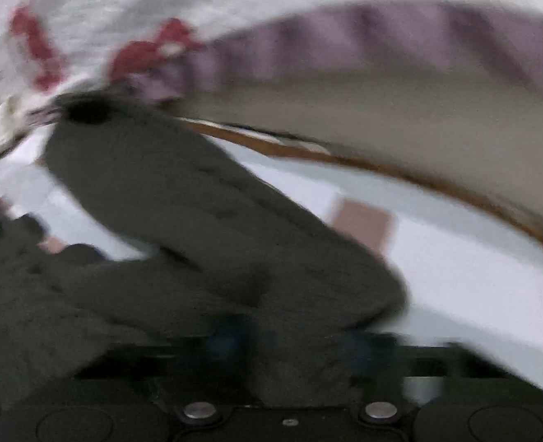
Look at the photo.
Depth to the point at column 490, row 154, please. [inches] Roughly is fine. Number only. 7
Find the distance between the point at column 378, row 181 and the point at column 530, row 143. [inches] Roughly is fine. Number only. 5
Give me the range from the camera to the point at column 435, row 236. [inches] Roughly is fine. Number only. 8
